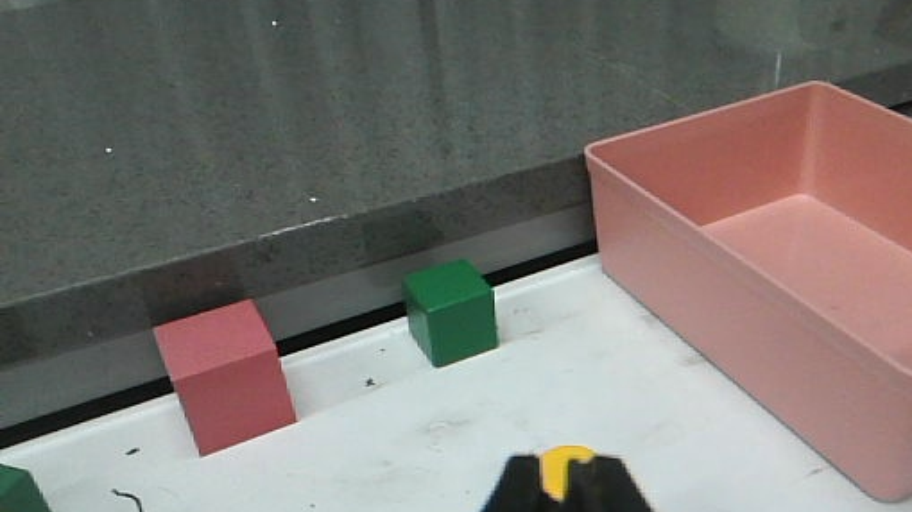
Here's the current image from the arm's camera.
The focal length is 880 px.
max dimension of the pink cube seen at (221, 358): 8 centimeters
